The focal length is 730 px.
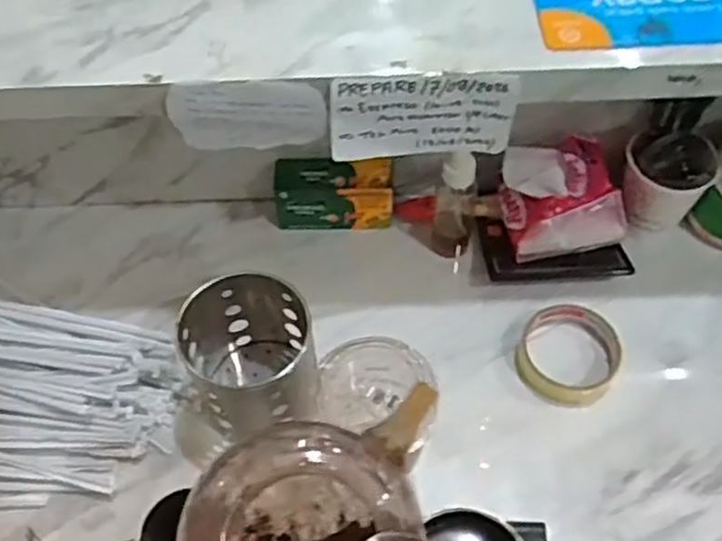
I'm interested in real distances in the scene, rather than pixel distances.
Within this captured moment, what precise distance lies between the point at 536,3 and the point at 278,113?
20.1cm

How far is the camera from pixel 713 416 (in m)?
0.622

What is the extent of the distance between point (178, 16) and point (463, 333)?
1.180ft

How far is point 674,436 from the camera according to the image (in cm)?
61.5

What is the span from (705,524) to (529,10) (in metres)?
0.410

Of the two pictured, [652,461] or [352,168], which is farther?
[352,168]

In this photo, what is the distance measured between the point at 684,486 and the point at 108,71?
21.33 inches

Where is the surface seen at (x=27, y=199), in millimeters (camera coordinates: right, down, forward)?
(-350, -75, 756)

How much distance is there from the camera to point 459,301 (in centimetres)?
68.7

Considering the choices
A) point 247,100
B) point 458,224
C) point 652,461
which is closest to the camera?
point 247,100

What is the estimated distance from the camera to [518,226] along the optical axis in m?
0.675

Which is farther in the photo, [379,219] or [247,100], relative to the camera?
[379,219]

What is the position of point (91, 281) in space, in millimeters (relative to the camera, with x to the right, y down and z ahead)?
(-264, 10, 706)

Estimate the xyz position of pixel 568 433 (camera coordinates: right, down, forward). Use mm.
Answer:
(174, 137, 626)

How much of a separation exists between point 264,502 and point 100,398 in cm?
29.5

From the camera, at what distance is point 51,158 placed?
2.360 ft

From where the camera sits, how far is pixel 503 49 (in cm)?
51.0

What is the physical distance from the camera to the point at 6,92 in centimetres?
50.2

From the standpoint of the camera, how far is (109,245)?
735 mm

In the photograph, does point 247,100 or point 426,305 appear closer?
point 247,100

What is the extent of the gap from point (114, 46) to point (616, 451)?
0.504 metres

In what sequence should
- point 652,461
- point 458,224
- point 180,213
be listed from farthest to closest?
point 180,213 → point 458,224 → point 652,461

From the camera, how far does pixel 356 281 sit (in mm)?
683
